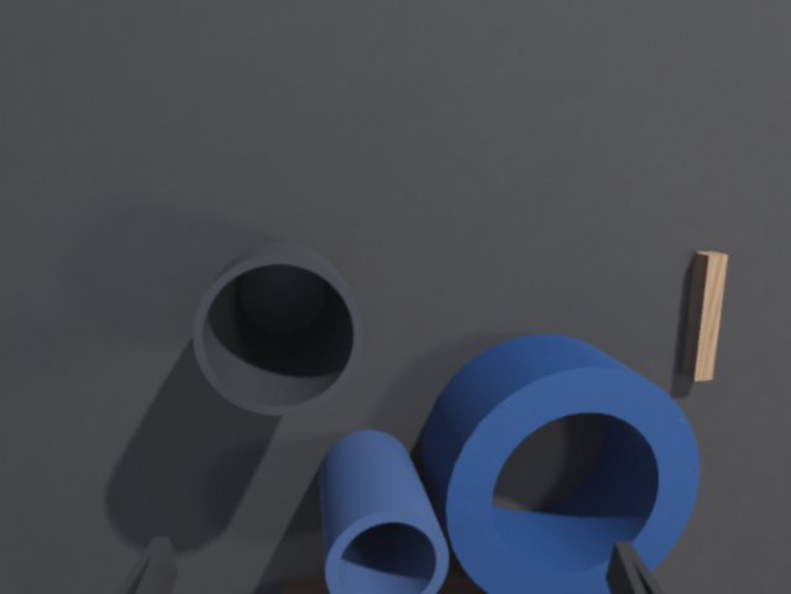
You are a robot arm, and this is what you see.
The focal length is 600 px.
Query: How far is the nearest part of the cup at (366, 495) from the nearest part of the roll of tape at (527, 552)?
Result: 0.5 cm.
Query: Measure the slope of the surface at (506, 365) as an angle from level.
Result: 90°.
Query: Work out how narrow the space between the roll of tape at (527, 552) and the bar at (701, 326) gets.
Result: 2.7 cm.
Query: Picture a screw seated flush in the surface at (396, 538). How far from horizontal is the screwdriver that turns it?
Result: 1°.
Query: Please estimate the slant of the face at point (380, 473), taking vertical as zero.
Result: 1°.
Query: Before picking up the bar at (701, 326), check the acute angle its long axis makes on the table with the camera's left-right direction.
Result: 90°.
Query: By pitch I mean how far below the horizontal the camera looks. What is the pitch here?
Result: 74°.
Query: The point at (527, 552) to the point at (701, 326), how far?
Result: 13.6 cm.
